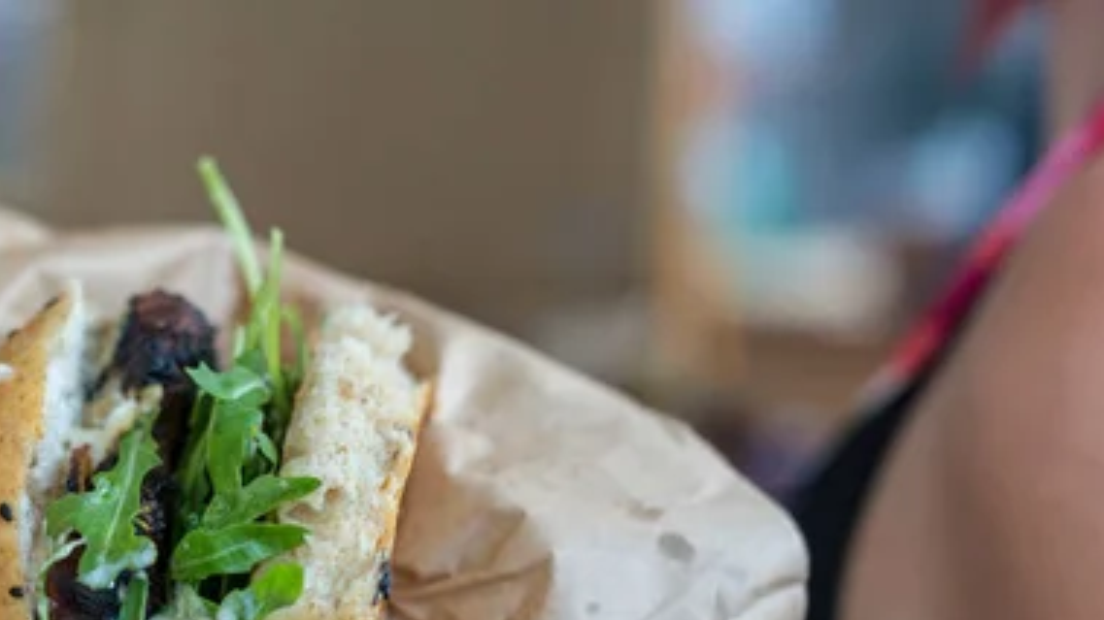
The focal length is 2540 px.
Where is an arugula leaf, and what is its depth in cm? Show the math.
Position in the image: (109, 513)
Edge pixels: (88, 586), (141, 423)
Apparent size = sqrt((141 - 88)**2 + (586 - 423)**2) = 171 px
Real size ~ 3.1 cm
Depth = focal length * real size / apparent size = 2540 * 3.1 / 171 = 46.0 cm
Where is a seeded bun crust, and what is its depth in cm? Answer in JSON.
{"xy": [336, 598], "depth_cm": 45.9}
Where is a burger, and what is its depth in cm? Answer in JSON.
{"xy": [173, 574], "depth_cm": 46.3}
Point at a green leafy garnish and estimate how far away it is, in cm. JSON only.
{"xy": [187, 609], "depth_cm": 46.3}
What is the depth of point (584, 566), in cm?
47.0
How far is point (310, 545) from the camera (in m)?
0.459
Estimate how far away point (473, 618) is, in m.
0.479
